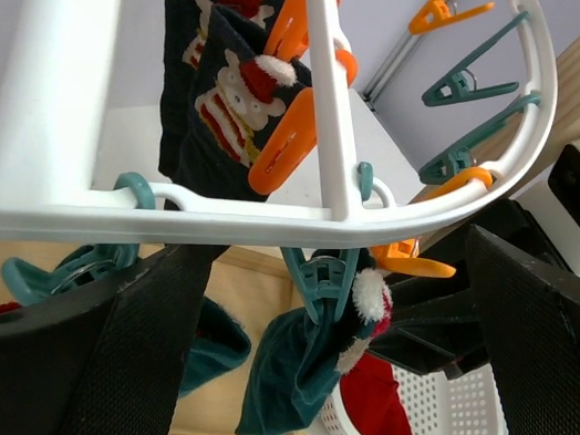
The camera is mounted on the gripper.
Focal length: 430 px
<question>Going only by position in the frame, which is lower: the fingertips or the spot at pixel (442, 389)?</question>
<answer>The spot at pixel (442, 389)</answer>
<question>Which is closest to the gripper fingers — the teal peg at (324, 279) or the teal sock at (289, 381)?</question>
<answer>The teal peg</answer>
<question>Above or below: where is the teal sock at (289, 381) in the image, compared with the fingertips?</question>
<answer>Below</answer>
